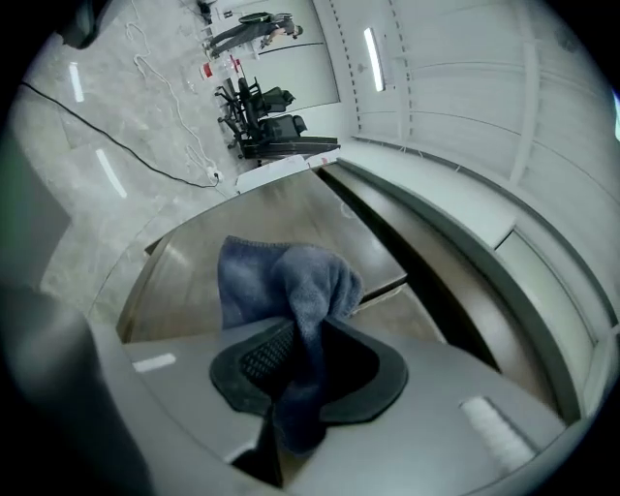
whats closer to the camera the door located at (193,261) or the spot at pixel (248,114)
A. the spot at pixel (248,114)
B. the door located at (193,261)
B.
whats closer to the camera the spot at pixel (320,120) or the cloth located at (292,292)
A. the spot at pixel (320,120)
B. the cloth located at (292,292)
B.
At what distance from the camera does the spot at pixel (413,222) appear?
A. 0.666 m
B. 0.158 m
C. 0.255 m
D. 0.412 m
B.
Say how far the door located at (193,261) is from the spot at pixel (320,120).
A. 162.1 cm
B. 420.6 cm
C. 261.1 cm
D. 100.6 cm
B.
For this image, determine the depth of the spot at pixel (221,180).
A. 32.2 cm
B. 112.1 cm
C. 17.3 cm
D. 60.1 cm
B.
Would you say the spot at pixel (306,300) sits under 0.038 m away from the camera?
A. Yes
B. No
B.
